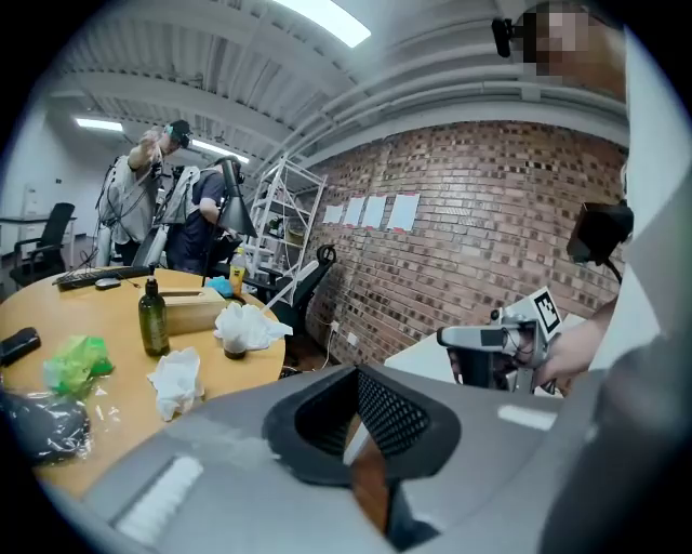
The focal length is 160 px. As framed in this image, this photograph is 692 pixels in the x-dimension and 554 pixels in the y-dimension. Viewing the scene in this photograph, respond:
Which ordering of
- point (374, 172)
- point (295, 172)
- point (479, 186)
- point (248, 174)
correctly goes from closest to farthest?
point (479, 186), point (374, 172), point (295, 172), point (248, 174)

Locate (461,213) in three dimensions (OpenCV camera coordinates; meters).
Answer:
(0.712, -0.445, 0.887)

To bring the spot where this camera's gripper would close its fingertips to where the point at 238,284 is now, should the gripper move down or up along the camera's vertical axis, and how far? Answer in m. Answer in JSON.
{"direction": "up", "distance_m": 0.048}

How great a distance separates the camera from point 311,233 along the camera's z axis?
2.036 metres

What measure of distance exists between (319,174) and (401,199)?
158.1 cm

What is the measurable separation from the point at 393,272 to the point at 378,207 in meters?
0.604

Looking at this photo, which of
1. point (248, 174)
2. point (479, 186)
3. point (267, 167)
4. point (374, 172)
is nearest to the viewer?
point (479, 186)

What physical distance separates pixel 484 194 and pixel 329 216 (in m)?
1.522

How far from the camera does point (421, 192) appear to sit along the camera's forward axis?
1088 millimetres

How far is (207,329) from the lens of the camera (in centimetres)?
36.4

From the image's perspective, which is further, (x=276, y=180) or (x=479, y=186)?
(x=276, y=180)

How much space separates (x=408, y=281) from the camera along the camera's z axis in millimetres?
1107

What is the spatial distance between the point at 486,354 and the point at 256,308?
21.13 inches

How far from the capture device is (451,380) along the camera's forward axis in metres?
0.440

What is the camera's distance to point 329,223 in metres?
1.807

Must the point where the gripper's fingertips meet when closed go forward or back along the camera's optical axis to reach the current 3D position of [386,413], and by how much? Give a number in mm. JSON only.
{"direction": "back", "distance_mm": 35}

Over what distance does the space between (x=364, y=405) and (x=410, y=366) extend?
1.587ft

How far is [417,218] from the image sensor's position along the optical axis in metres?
1.096

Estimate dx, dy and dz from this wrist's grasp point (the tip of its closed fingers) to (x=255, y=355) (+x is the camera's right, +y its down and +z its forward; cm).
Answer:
(-24.7, 13.1, 25.0)

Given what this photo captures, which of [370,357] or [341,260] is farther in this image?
[341,260]

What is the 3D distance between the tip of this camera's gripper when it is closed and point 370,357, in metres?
1.271

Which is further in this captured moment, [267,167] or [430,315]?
[267,167]

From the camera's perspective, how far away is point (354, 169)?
1.631 m

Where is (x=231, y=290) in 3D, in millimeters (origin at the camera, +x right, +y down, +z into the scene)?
(-495, 32, 598)

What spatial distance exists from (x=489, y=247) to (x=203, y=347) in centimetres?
129.7

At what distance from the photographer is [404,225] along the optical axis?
116.3 cm

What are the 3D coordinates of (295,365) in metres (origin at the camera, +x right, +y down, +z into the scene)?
(-0.493, 0.746, 1.348)
